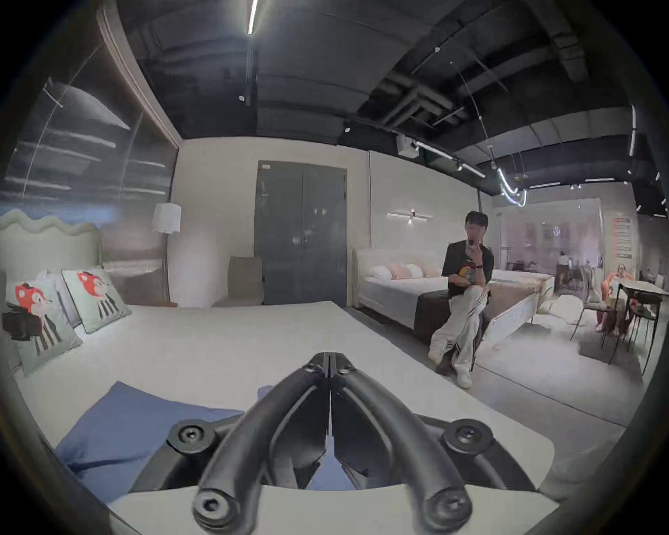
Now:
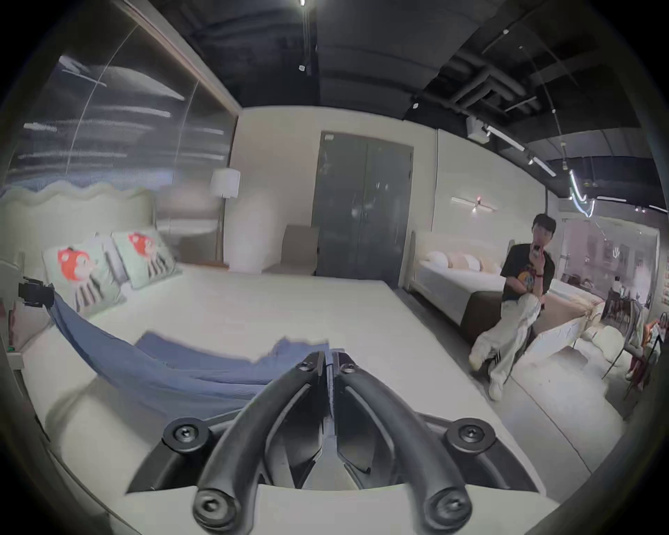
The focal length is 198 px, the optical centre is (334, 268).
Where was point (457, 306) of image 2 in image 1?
[407, 312]
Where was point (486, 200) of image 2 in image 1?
[420, 210]
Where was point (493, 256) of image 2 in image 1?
[434, 262]
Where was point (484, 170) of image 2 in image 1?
[416, 183]
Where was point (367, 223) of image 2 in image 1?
[308, 248]
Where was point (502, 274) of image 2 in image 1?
[443, 274]
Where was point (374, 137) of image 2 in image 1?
[309, 164]
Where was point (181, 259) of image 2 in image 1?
[128, 301]
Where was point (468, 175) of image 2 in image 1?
[400, 190]
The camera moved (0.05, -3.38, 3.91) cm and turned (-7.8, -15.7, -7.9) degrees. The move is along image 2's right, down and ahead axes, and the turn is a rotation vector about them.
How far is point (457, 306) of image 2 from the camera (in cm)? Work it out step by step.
Same point in image 1: (407, 312)
Lens distortion: too large to triangulate
Depth by eye ≈ 165.4 cm
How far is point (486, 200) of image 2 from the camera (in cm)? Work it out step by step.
Same point in image 1: (420, 210)
Lens distortion: too large to triangulate
Depth by eye ≈ 277.3 cm
